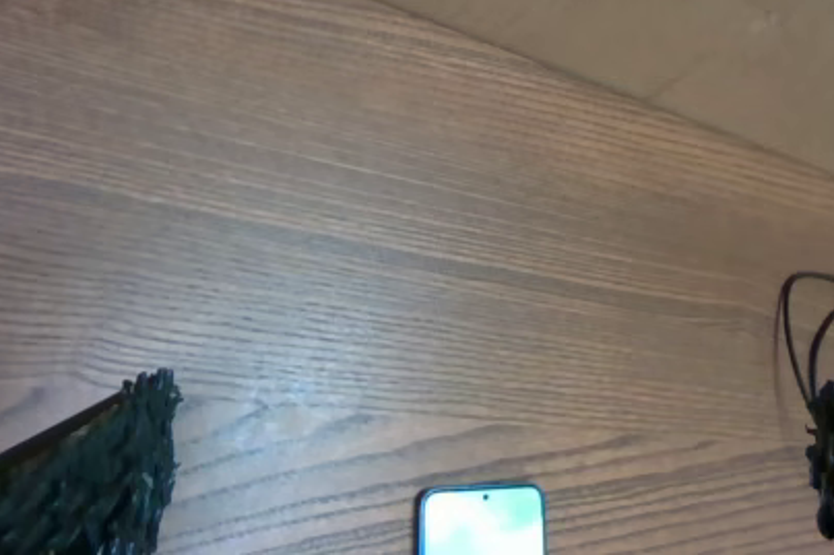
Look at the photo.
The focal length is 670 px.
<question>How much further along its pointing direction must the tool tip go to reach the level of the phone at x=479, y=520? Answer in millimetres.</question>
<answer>167 millimetres</answer>
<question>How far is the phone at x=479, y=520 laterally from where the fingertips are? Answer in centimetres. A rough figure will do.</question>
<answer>1 centimetre to the left</answer>
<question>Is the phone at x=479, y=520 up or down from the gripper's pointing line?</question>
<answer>down</answer>
